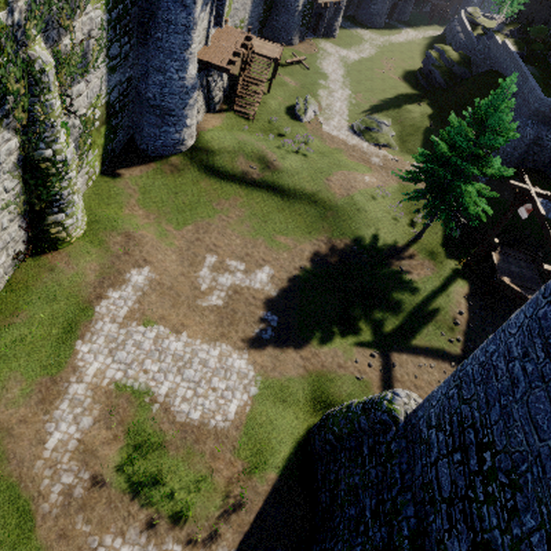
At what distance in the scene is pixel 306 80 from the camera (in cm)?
4074

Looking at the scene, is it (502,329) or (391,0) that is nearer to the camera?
(502,329)

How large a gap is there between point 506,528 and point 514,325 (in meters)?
3.84

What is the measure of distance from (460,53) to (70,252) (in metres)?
47.0

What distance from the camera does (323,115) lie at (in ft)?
122

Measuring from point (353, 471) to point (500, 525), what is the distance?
21.9 feet

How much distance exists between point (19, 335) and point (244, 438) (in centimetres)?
941

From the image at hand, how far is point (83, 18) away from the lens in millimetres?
17555

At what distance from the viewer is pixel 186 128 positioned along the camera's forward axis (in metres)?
26.8

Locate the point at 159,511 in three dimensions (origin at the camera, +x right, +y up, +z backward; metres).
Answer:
(-3.63, -7.38, -15.15)

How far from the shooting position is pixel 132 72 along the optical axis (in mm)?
24523

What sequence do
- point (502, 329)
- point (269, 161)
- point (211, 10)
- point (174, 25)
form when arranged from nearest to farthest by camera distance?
point (502, 329), point (174, 25), point (211, 10), point (269, 161)

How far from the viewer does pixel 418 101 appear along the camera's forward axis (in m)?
43.4

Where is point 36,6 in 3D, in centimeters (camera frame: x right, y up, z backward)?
(-767, 872, -1383)

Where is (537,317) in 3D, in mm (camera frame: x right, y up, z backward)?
(5382, -824, -8842)

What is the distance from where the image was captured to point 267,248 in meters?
25.1

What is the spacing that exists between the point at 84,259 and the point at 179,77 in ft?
37.5

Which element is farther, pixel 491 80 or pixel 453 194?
pixel 491 80

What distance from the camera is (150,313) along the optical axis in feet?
65.8

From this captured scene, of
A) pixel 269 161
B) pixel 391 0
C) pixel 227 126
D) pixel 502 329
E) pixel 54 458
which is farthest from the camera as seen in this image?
pixel 391 0

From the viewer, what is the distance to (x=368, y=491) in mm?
13796

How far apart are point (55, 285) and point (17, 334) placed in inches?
97.7

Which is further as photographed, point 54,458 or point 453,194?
point 453,194
